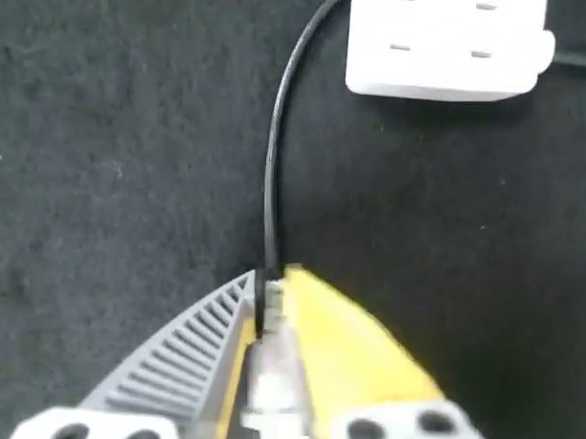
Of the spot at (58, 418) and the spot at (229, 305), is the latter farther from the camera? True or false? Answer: True.
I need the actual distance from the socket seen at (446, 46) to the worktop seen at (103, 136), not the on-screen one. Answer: Roughly 10 centimetres.
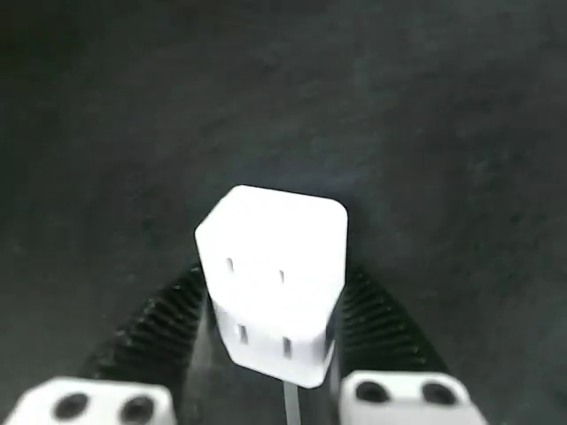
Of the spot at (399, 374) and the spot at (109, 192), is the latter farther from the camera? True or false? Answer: True.
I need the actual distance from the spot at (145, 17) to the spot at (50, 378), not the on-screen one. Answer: Roughly 12 centimetres.
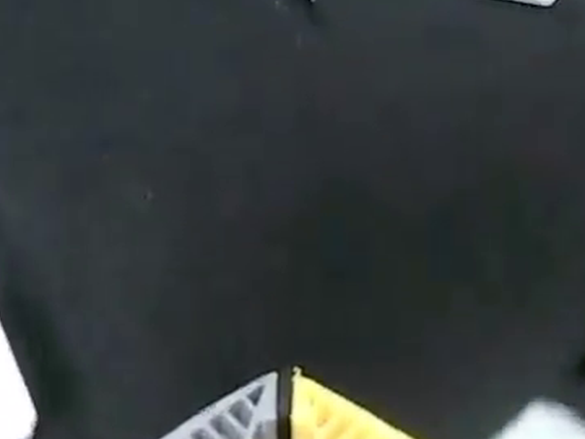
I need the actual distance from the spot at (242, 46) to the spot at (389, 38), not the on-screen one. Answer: Roughly 6 centimetres.
